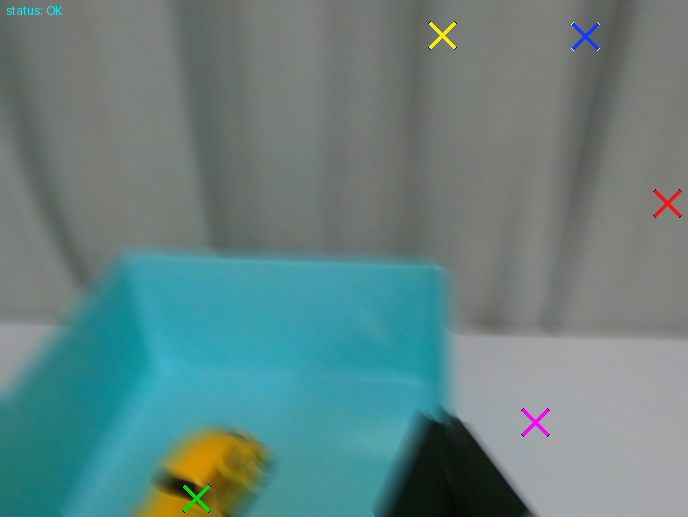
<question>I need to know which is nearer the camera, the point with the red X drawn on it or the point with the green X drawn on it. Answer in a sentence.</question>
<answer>The point with the green X drawn on it sits closer.</answer>
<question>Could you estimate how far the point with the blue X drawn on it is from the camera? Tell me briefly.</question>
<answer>Approximately 43.3 cm.</answer>
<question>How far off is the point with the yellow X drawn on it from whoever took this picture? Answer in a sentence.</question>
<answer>I'd estimate 43.0 cm.</answer>
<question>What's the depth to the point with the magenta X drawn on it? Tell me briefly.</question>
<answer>About 47.2 cm from the camera.</answer>
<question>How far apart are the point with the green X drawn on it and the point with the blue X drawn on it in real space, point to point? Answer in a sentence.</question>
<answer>They're about 38.0 cm apart.</answer>
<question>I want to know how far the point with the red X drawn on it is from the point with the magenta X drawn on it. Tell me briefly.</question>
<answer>Roughly 19.2 cm in a straight line.</answer>
